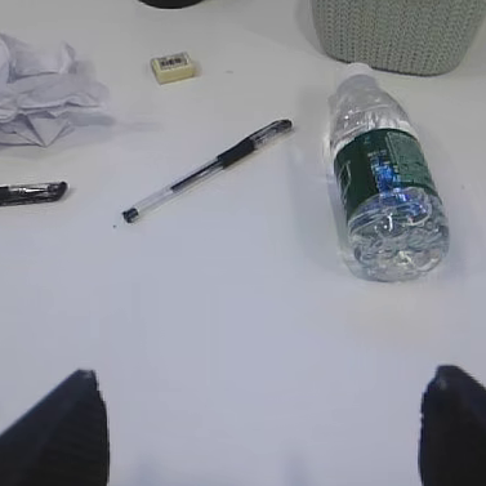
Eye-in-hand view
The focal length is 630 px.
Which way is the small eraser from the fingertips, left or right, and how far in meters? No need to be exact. left 0.06 m
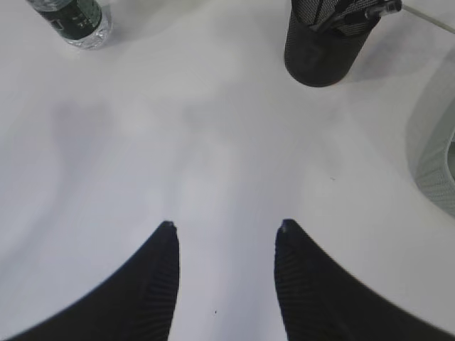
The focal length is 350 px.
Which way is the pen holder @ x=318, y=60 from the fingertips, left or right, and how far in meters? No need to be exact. right 0.10 m
